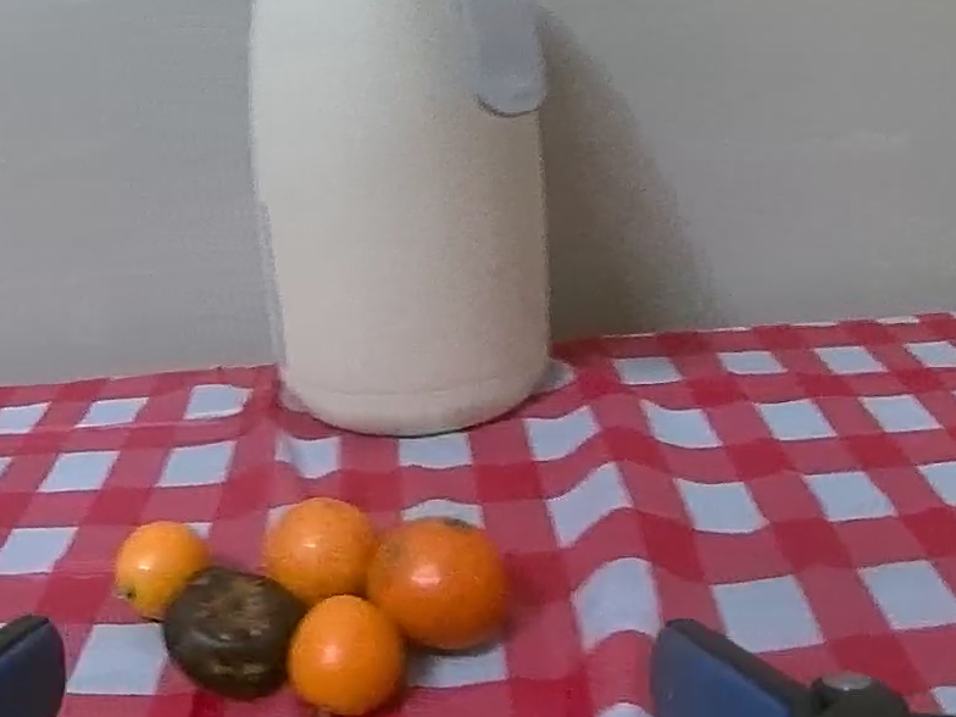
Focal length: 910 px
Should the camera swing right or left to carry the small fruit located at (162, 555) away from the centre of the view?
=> right
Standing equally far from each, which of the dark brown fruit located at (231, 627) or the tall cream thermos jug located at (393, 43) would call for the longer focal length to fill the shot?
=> the dark brown fruit
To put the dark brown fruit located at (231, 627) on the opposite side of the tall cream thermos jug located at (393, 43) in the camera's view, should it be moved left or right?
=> right
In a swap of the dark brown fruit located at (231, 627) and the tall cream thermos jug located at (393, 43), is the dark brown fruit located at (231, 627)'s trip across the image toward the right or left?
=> right
